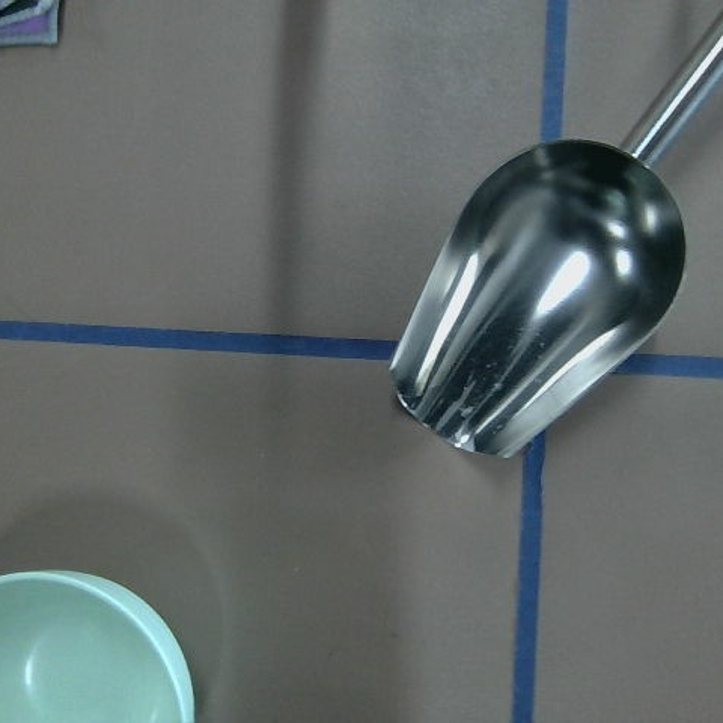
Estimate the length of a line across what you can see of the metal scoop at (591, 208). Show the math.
Actual size ≈ 8.4 cm
Opposite edges: (505, 164), (683, 256)
Size in the image = sqrt((683 - 505)^2 + (256 - 164)^2) = 200 px
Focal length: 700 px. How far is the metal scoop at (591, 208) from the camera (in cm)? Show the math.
Depth = focal length * actual size / size in the image = 700 * 8.4 / 200 = 29.4 cm
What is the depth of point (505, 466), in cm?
33.7
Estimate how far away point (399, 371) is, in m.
0.331
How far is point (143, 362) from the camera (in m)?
0.361
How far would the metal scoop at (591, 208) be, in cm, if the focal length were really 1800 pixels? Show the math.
Depth = focal length * actual size / size in the image = 1800 * 8.4 / 200 = 75.6 cm
